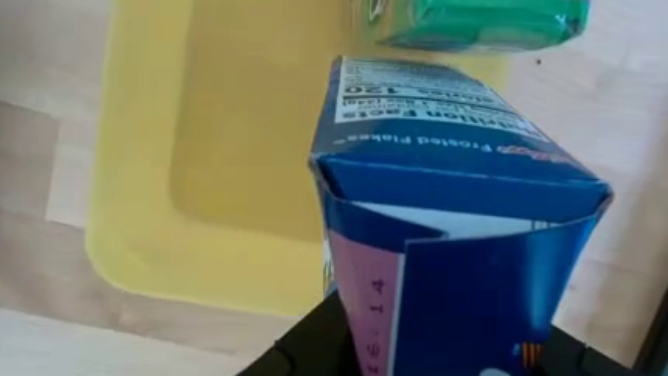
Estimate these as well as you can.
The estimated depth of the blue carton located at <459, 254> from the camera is 6.2 centimetres.
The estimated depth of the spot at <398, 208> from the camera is 6.2 centimetres.
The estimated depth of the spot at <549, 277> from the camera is 6.3 centimetres.
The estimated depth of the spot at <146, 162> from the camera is 23.5 centimetres.
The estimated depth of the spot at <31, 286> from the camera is 24.3 centimetres.
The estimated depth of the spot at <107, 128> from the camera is 23.1 centimetres.
